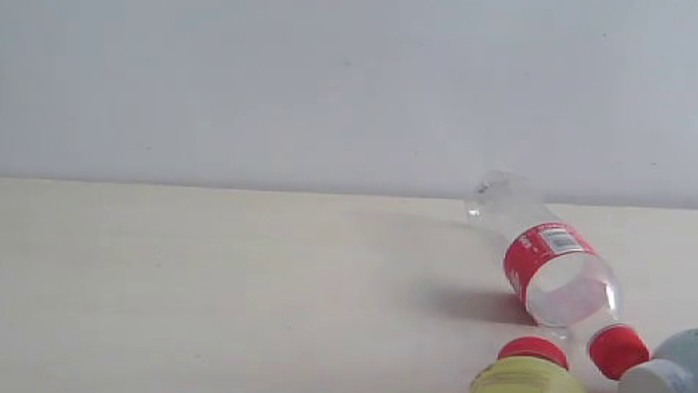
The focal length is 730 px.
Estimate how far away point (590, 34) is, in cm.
66.2
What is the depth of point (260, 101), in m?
0.656
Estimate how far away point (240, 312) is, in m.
0.509
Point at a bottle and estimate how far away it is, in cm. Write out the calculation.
Location: (565, 285)
Opposite edges: (526, 308), (589, 245)
Size in pixels = sqrt((589 - 526)^2 + (308 - 245)^2) = 89 px
True size: about 5.8 cm
Depth = focal length * true size / size in pixels = 730 * 5.8 / 89 = 47.6 cm
